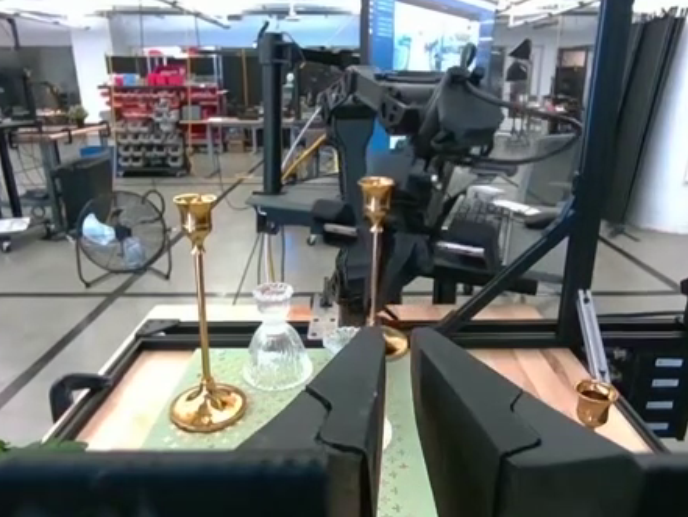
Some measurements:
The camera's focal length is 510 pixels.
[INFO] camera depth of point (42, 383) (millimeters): 2073
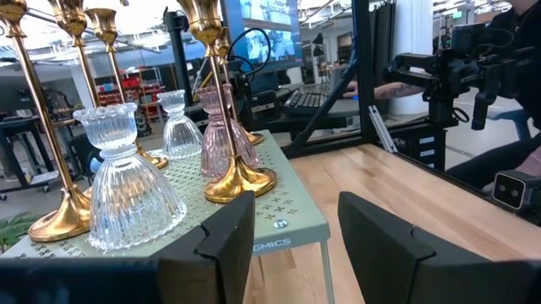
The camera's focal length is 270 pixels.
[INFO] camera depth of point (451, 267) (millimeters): 49
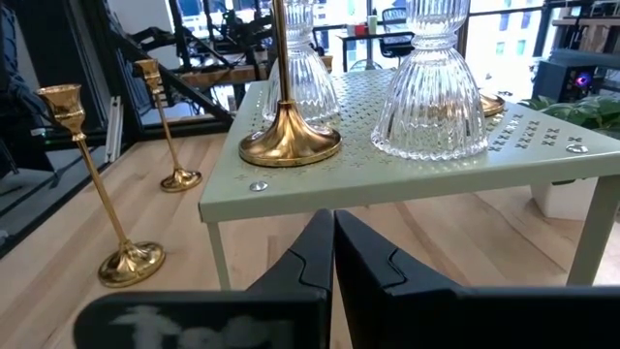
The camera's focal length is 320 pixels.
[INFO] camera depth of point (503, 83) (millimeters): 3727
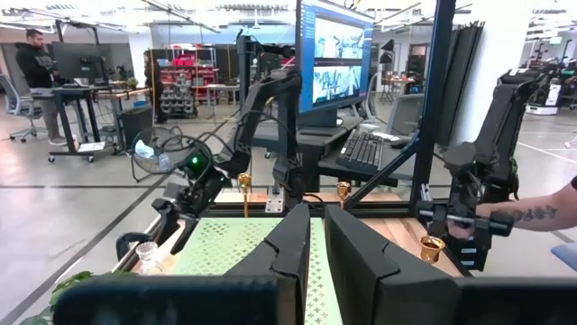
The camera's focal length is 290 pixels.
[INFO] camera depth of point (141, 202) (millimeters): 2391
